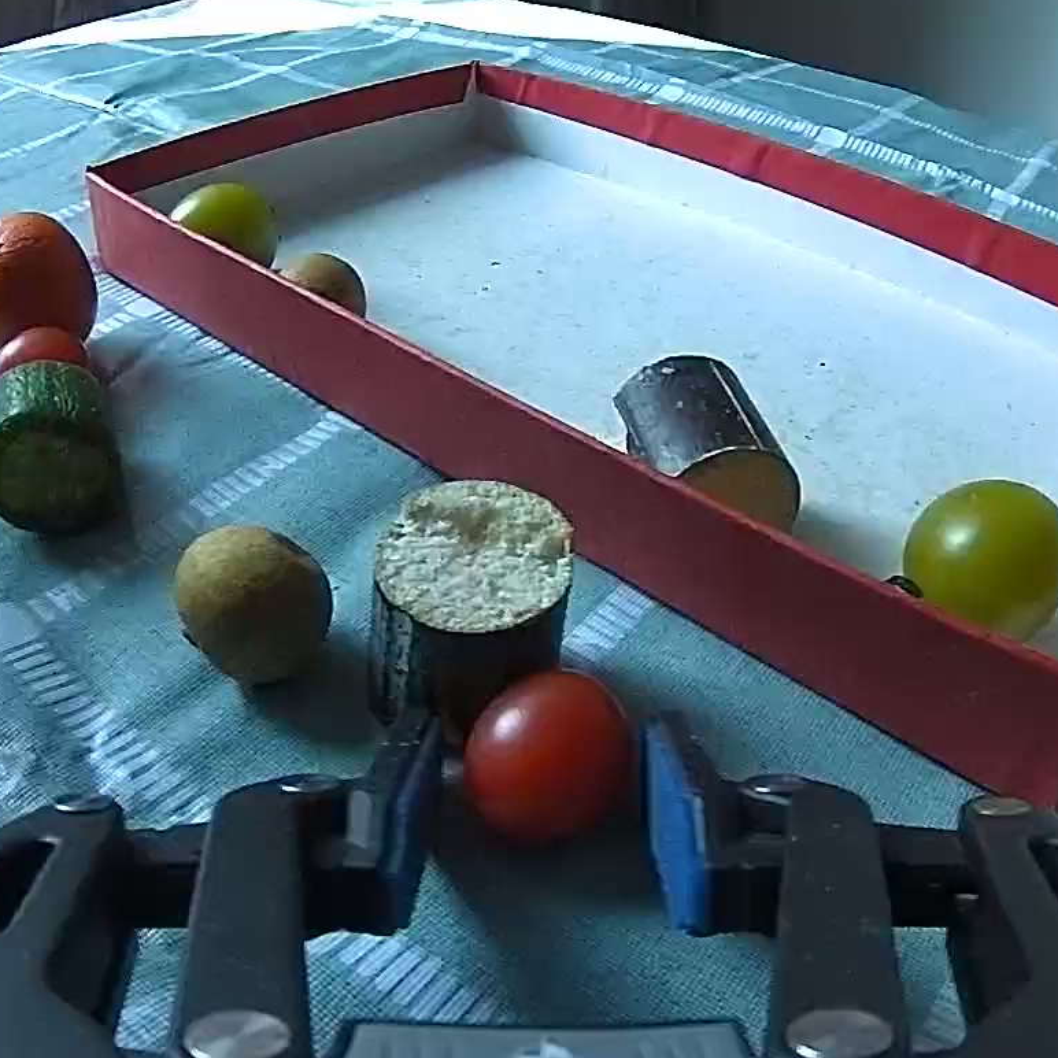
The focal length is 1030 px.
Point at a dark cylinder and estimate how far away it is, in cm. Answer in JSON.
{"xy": [710, 436], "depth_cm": 19.5}
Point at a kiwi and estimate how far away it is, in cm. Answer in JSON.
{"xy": [254, 603], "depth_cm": 16.8}
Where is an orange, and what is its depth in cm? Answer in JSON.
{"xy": [28, 278], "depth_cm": 23.8}
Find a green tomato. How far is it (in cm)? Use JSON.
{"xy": [991, 559], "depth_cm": 18.1}
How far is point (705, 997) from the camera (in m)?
0.137
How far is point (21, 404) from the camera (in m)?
0.199
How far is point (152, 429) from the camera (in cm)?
24.2
